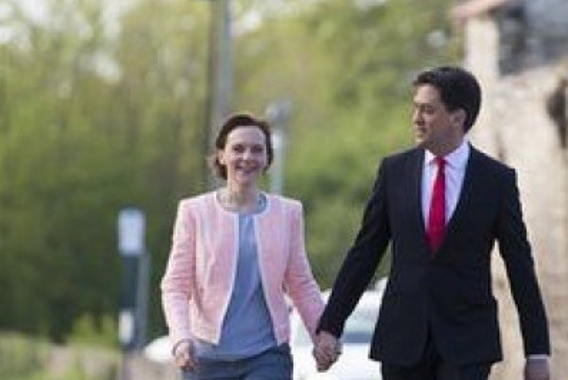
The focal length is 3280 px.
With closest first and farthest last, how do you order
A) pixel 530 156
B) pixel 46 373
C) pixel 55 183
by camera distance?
pixel 530 156, pixel 46 373, pixel 55 183

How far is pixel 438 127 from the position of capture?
12269mm

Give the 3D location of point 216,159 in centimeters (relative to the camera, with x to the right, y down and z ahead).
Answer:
(-26, -12, 1263)

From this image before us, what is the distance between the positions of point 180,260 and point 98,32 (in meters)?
63.4

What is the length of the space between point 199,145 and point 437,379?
207ft

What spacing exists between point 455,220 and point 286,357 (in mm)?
852

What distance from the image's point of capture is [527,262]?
12.3 meters

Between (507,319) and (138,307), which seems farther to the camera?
(138,307)

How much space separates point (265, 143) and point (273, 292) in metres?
0.57

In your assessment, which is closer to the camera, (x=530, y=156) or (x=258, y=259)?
(x=258, y=259)

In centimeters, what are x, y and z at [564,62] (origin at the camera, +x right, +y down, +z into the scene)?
(302, -138, 3536)

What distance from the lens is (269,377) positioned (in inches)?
490

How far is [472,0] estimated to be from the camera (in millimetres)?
45353

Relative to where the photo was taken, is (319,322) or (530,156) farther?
(530,156)

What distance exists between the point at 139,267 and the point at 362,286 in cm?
5652

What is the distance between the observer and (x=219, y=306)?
40.8 feet

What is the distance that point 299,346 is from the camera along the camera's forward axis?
2861 centimetres

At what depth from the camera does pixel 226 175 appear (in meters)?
12.6

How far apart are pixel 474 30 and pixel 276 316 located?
32.1m

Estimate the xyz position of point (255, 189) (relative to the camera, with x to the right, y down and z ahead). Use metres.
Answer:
(-0.11, 0.00, 12.55)

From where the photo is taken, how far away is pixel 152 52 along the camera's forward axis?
250ft

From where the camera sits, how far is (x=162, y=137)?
250 feet

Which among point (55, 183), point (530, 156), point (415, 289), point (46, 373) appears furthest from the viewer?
point (55, 183)
